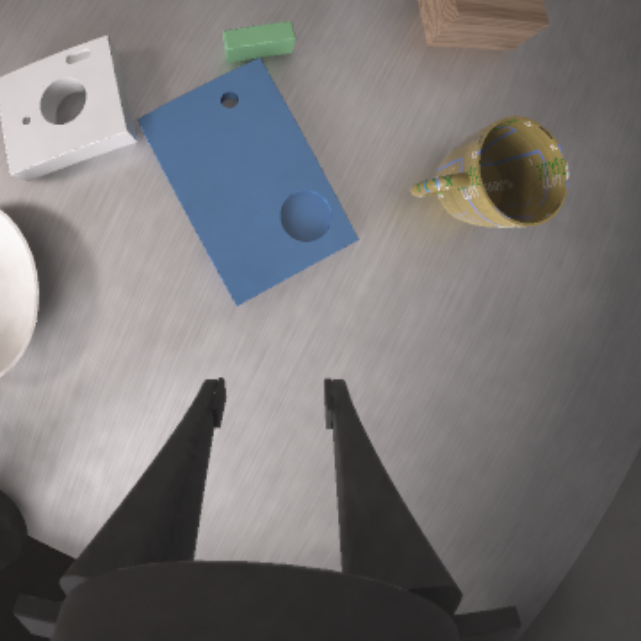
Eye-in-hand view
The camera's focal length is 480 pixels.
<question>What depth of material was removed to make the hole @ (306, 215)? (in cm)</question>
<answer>Approximately 0.7 centimeters.</answer>
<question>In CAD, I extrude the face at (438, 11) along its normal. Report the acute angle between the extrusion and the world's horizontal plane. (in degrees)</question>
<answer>Approximately 0°.</answer>
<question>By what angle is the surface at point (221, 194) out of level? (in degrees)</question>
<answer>Approximately 0°.</answer>
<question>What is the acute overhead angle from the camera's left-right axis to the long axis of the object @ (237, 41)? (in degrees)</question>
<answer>Approximately 11°.</answer>
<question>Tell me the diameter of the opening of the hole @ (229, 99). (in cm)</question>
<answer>Approximately 1.3 centimeters.</answer>
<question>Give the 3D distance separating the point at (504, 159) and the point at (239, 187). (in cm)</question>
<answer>Approximately 21.8 centimeters.</answer>
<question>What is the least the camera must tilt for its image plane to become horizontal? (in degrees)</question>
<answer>Approximately 12°.</answer>
